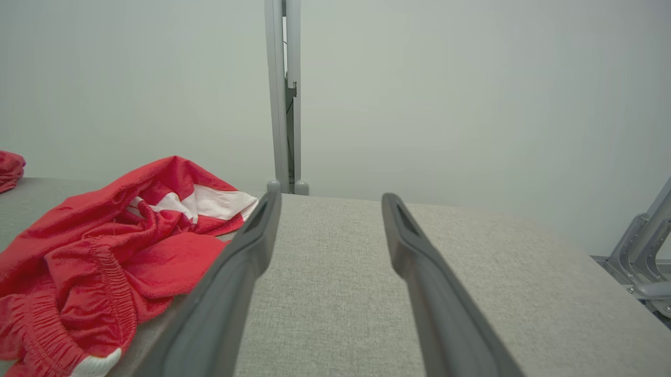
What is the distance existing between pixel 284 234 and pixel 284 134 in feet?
1.34

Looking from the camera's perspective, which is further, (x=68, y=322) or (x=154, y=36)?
(x=154, y=36)

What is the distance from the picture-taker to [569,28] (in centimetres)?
50.9

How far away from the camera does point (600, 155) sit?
617mm

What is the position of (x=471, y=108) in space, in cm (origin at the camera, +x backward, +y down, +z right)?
(-59.6, -18.1, 32.1)

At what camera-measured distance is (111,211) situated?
0.731 ft

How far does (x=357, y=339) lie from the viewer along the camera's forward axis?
0.640 ft

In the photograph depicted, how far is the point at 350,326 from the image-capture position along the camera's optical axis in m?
0.20

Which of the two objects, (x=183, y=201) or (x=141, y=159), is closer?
(x=183, y=201)

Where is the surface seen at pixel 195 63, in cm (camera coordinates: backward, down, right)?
(-58.9, -28.4, -32.2)

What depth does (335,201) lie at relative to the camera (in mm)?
412

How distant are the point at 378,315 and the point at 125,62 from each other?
0.77 m

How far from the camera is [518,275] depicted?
0.874 feet

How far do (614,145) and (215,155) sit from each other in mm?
1016

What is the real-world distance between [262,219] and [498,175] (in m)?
0.73

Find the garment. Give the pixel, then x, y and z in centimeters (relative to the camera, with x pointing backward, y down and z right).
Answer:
(105, 241), at (-17.4, 4.0, -16.0)

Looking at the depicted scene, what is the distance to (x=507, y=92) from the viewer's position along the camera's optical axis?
57.5cm

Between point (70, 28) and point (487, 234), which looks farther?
point (70, 28)
